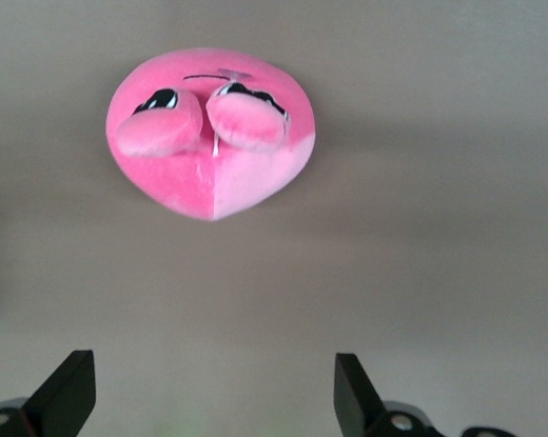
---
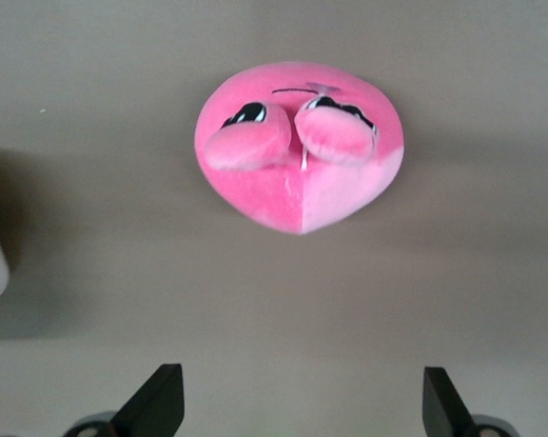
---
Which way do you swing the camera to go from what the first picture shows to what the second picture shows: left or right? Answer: left
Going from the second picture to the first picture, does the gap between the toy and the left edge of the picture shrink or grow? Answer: shrink
